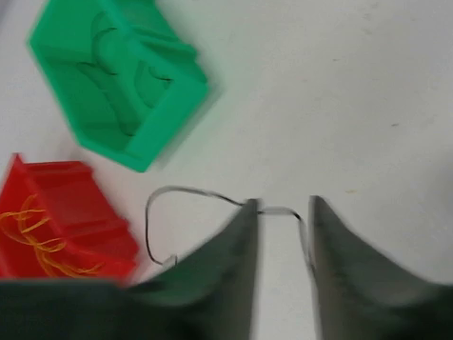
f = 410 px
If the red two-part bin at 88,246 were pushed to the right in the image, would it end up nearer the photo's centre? yes
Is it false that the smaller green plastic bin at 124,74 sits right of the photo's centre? yes
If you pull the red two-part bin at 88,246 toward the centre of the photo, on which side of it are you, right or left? right
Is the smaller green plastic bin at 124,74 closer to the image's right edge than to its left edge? no
